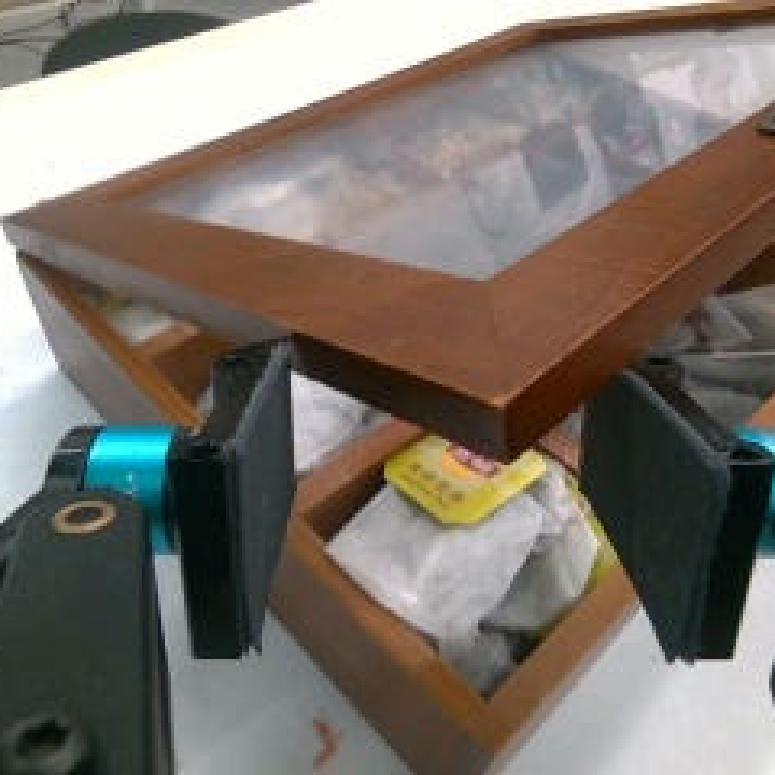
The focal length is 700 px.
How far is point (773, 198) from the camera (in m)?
0.119
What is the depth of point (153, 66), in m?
0.431
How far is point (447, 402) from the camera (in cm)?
8.8
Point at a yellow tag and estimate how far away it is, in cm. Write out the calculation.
Pixel: (447, 476)
Edges: (384, 472), (518, 491)
Size in the image = sqrt((518 - 384)^2 + (491 - 472)^2) = 135 px
True size: about 3.1 cm
Distance = focal length * true size / size in the image = 700 * 3.1 / 135 = 16.1 cm
